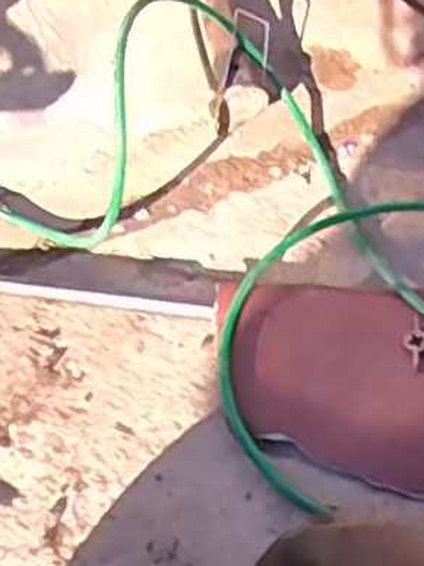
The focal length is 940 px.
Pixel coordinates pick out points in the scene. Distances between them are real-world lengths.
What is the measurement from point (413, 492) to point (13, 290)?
0.349 m

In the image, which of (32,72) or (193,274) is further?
(32,72)

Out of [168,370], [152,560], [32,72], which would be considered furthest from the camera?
[32,72]

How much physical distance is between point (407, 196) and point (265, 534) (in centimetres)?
36.2

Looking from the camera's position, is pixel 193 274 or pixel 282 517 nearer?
pixel 282 517

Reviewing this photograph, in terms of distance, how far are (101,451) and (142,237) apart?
0.215m

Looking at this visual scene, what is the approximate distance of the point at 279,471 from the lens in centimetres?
66.0

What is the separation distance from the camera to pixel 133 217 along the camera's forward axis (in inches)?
33.06

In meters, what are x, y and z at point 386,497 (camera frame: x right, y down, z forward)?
(0.118, 0.144, 0.645)

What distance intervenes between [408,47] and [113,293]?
43.7cm

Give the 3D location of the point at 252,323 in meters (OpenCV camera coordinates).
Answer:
(0.031, 0.031, 0.728)

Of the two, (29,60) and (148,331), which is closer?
(148,331)

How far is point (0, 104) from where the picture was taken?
2.883 feet

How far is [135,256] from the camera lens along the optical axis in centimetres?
81.2

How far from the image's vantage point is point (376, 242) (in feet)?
2.666

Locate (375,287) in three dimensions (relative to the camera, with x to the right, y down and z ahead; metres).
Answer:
(0.133, 0.003, 0.768)

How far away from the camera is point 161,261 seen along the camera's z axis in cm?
80.7

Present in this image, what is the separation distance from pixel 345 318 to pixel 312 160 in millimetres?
198

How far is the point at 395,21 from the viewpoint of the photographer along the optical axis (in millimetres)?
983

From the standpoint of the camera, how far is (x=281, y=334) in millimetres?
719

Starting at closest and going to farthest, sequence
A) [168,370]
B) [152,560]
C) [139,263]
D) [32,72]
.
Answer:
[152,560], [168,370], [139,263], [32,72]

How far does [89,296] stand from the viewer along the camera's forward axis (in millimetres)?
764
